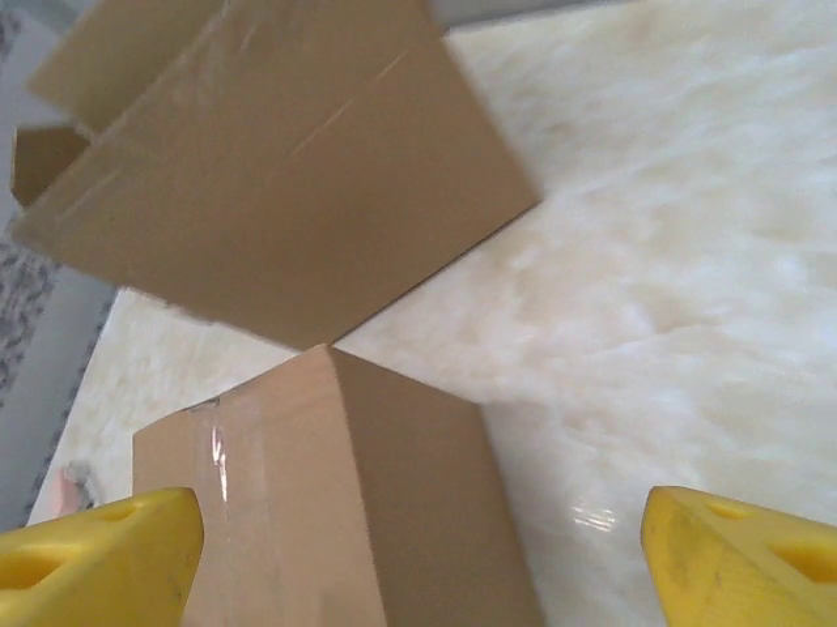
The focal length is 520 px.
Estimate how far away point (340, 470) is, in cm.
19.8
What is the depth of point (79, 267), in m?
0.282
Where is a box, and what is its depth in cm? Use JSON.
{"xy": [344, 480], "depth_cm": 19.6}
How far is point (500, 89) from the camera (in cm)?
43.0
